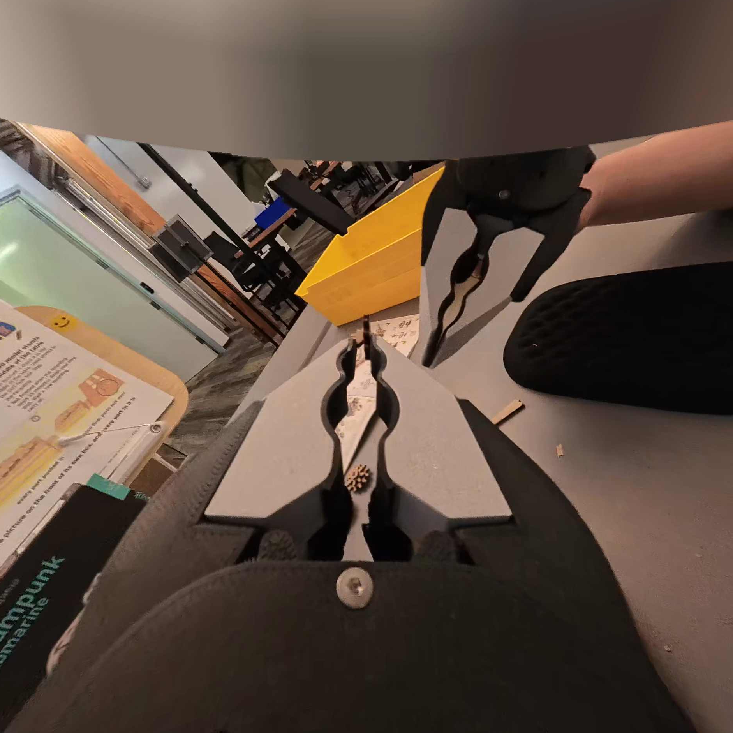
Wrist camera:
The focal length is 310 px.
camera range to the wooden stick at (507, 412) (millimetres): 271
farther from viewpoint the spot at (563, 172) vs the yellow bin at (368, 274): yellow bin at (368, 274)
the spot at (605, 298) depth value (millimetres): 270
